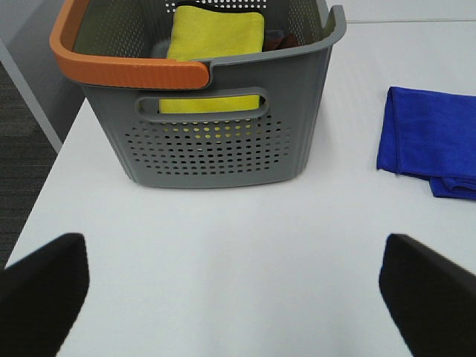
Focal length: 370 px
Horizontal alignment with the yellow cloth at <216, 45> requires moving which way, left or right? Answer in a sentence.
Aligning the TCP with the yellow cloth at <216, 45> requires a shift to the left.

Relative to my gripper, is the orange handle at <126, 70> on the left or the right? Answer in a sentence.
Horizontally, the orange handle at <126, 70> is offset from the gripper to the left.

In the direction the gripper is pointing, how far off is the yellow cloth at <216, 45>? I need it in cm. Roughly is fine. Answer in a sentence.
For the fingertips to be even with the yellow cloth at <216, 45>, the arm must advance 42 centimeters.

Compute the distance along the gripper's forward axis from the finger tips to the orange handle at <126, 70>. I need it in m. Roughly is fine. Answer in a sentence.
For the fingertips to be even with the orange handle at <126, 70>, the arm must advance 0.18 meters.

